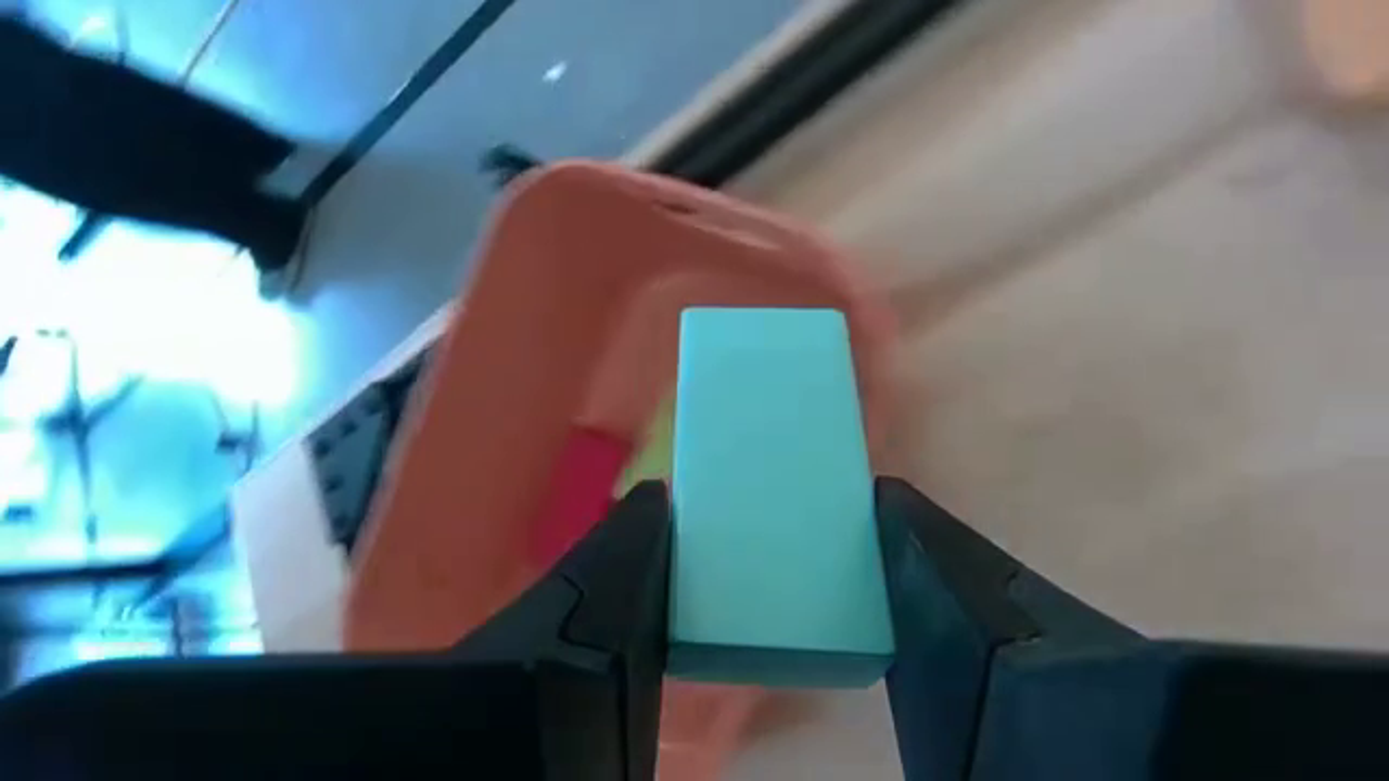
Operator: Imagine someone sliding the teal bar-shaped block at <765, 478> over to the bin at <545, 369>. Right or left, in the image?
A: right
B: left
Robot: B
Operator: Given a maximum jaw aperture of 6 cm, is the teal bar-shaped block at <765, 478> too wide to be grasped between the jaws?
A: No
B: Yes
Robot: A
Operator: depth check: moving the bin at <545, 369> to the teal bar-shaped block at <765, 478>, does it go closer to the camera or farther from it?
A: closer
B: farther
Robot: A
